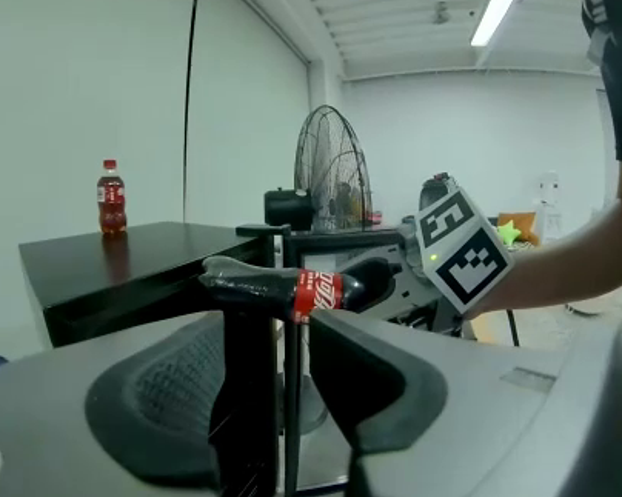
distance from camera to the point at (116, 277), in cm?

19.2

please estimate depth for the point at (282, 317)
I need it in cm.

25.8

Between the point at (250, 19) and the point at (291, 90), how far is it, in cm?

79.7

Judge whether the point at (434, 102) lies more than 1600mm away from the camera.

yes

